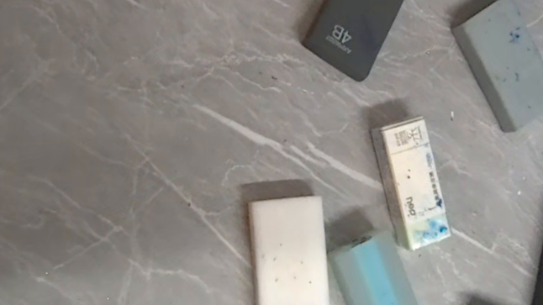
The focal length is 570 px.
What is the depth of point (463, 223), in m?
0.218
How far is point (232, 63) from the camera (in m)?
0.195
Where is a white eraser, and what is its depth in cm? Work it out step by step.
Location: (288, 223)
Edge pixels: (254, 271), (326, 266)
Apparent span = √((326 - 254)² + (271 - 266)²) = 72 px
Real span ≈ 2.4 cm
Distance = focal length · real span / apparent span = 570 · 2.4 / 72 = 19.0 cm
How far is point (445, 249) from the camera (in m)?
0.216
